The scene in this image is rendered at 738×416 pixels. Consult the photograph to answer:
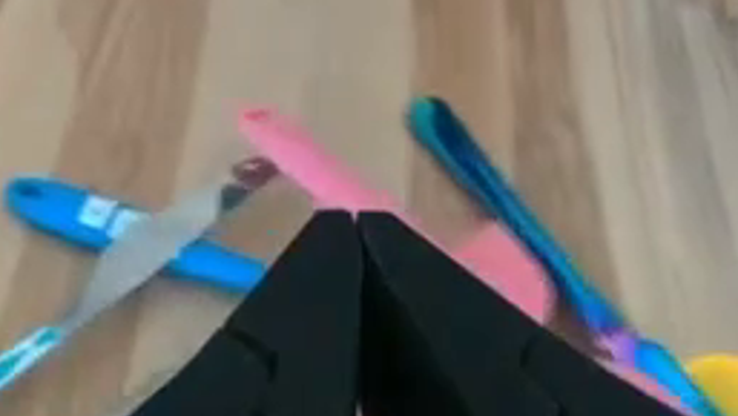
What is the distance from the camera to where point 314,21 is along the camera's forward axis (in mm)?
410

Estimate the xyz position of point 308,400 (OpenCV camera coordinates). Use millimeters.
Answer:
(-4, 13, 66)

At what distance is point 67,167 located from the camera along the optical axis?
13.39 inches

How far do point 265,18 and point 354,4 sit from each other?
43mm

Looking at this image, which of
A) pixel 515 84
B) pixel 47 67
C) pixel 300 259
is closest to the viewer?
pixel 300 259

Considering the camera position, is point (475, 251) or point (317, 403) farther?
point (475, 251)

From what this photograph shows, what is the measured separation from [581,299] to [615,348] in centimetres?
2.0

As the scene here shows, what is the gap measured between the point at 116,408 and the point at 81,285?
0.047 m

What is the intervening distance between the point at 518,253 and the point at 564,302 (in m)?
0.028

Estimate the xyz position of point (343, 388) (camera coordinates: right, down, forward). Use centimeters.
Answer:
(-0.2, 1.3, 6.8)

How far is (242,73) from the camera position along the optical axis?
0.384m

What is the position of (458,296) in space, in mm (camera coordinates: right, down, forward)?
(7, 7, 84)

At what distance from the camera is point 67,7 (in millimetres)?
384

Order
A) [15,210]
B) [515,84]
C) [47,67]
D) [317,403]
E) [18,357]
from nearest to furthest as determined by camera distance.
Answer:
[317,403]
[18,357]
[15,210]
[47,67]
[515,84]

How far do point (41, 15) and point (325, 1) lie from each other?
126 millimetres

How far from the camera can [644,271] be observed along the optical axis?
0.370m

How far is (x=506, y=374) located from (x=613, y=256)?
31.0cm

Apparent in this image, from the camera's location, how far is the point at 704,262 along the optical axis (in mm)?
378

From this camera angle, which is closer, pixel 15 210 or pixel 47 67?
pixel 15 210

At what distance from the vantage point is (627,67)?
43.2cm

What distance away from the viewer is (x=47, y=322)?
30.5 cm

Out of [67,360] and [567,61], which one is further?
[567,61]

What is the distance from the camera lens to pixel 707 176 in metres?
0.404
